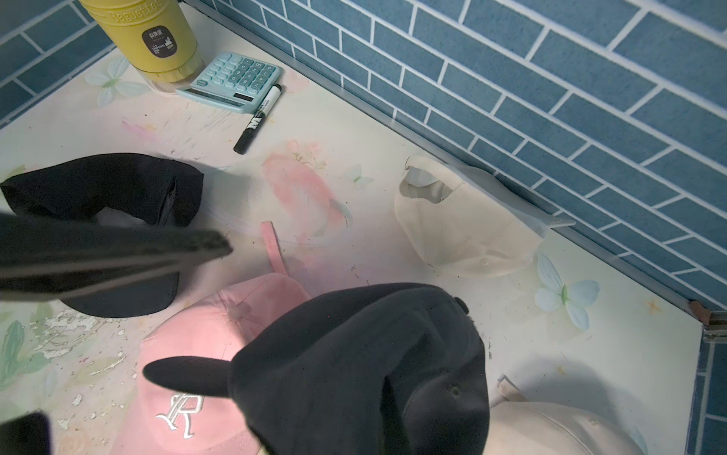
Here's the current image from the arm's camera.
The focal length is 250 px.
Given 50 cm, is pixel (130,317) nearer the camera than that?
Yes
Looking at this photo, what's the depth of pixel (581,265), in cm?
43 cm
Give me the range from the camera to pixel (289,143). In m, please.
0.46 m
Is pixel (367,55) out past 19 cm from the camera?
Yes
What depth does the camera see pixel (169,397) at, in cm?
28 cm
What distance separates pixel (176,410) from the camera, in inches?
11 in
